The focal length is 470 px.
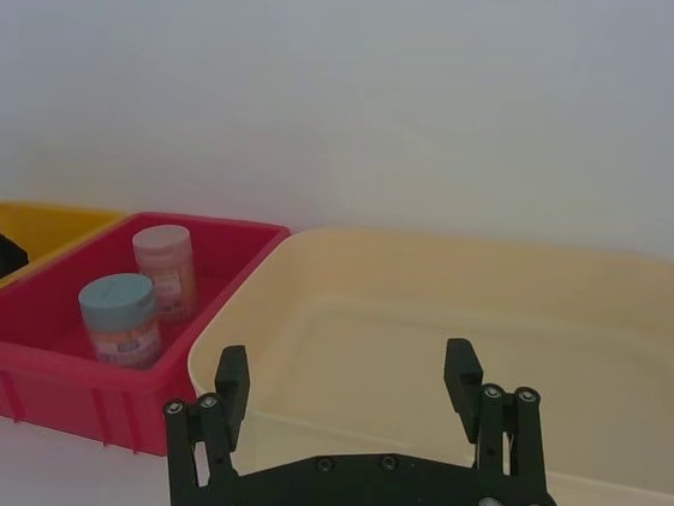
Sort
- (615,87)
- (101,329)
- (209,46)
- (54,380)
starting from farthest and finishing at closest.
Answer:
(209,46), (615,87), (101,329), (54,380)

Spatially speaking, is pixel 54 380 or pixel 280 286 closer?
pixel 54 380

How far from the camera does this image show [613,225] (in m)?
0.40

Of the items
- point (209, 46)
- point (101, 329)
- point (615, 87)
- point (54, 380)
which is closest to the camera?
point (54, 380)

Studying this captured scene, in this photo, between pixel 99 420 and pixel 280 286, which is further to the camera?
pixel 280 286

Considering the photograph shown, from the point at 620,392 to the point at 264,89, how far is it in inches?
15.10

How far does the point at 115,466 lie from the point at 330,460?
250 millimetres

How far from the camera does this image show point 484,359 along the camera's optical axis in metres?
0.39

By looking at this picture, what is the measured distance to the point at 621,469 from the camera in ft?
0.97

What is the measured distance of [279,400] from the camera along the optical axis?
1.158 ft

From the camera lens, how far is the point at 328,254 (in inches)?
17.77

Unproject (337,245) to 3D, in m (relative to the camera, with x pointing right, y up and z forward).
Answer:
(0.000, 0.007, 0.449)

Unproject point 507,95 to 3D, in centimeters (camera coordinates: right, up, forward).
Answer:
(13.8, 12.7, 38.2)

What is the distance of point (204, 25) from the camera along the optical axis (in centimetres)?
42.2

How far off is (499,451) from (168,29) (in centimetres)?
44.6

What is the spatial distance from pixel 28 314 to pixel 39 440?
0.345 ft

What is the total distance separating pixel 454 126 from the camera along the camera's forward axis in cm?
40.3

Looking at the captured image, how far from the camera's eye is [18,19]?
1.518 ft

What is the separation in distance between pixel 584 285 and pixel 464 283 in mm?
99

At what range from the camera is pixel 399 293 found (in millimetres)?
450

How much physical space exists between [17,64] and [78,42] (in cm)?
8.4

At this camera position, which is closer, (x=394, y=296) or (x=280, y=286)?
(x=280, y=286)

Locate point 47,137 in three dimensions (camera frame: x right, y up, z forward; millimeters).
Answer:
(-320, 128, 511)
